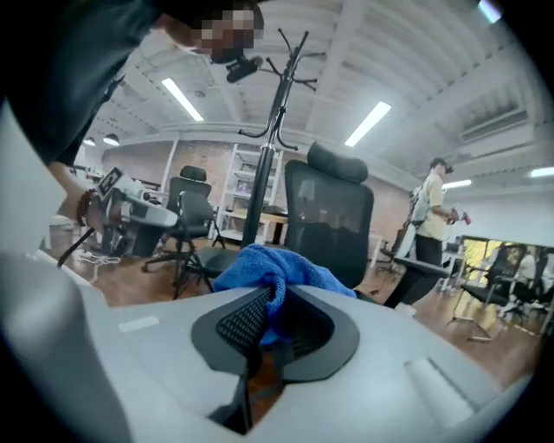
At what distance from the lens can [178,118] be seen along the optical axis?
7.488 feet

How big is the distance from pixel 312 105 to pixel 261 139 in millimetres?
1432

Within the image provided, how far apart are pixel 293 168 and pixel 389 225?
3931 millimetres

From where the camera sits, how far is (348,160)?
2.036 ft

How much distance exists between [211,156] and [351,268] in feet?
11.771

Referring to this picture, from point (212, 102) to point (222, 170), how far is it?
1573 mm

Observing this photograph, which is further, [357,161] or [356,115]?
[356,115]

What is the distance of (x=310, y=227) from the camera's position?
1.725ft

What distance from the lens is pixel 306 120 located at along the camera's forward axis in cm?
245.0

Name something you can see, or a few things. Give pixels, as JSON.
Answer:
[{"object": "cloth", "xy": [270, 271]}]

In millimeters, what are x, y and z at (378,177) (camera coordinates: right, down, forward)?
(2705, -1061, 2957)

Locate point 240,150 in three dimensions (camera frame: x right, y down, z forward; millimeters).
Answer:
(-771, -1296, 2342)

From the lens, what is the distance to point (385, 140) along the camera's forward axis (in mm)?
2017

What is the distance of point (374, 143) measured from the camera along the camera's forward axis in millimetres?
2349

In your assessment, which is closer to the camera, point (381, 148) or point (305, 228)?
point (305, 228)

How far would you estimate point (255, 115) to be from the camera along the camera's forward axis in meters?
2.575

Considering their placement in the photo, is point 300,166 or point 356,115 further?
point 356,115

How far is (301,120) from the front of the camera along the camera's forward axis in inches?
98.10
